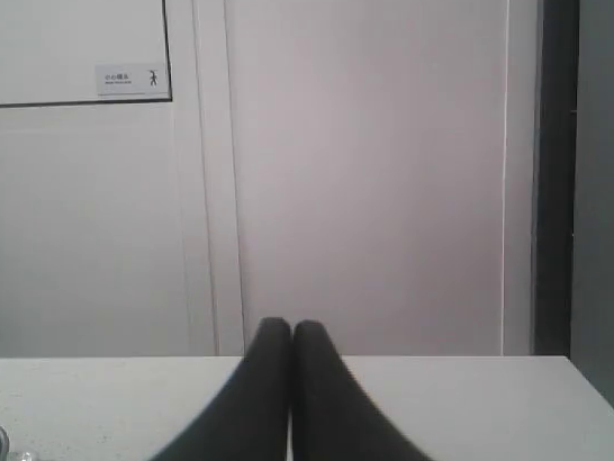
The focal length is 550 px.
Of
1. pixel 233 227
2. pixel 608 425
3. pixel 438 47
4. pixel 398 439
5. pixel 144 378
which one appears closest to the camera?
pixel 398 439

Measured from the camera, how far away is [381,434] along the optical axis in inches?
3.02

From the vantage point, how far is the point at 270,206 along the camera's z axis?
1.171 m

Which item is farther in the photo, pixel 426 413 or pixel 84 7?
pixel 84 7

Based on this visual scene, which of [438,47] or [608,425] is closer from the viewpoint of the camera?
[608,425]

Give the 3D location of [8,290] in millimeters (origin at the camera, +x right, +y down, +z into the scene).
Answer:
(-684, 138, 1268)

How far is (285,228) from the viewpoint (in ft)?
3.860

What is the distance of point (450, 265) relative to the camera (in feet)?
3.773

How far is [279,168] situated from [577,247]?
0.578m

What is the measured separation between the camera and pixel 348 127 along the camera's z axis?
3.672 feet

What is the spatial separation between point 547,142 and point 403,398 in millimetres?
606

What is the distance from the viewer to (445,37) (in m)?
1.064

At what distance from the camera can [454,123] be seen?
3.589 feet

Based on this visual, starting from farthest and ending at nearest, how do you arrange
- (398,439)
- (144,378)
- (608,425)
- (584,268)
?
(584,268) → (144,378) → (608,425) → (398,439)

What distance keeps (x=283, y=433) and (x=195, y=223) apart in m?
1.144

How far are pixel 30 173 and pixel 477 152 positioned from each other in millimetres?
949

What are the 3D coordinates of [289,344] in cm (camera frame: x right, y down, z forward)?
(-0.3, 2.1, 10.3)

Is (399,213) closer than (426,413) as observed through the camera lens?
No

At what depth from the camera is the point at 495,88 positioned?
1.071 m

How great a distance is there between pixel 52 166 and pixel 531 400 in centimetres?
104.0

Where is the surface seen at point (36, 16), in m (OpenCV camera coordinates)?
(-0.566, -0.448, 1.142)

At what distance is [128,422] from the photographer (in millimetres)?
623

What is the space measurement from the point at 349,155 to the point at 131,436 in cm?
70.8
